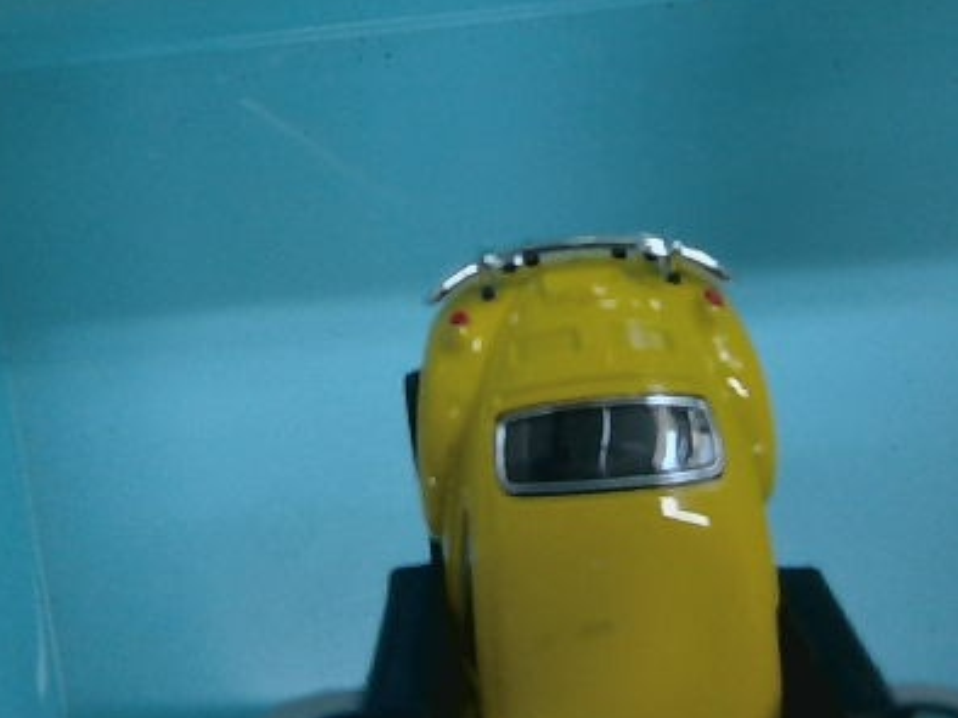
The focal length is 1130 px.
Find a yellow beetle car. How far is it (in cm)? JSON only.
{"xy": [596, 436], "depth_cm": 13.1}
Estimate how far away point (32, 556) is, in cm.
27.3
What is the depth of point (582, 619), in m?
0.128
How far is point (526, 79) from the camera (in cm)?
24.0
